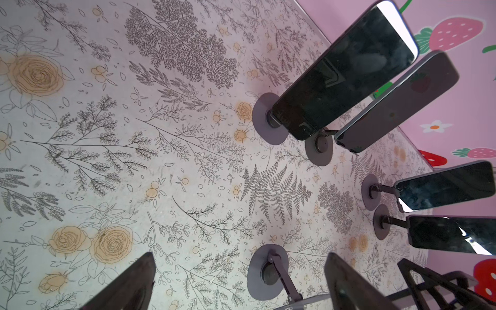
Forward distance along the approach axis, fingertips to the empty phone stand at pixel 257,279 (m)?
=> 0.111 m
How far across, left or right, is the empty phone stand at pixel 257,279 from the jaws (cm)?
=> Right: 2.9 cm
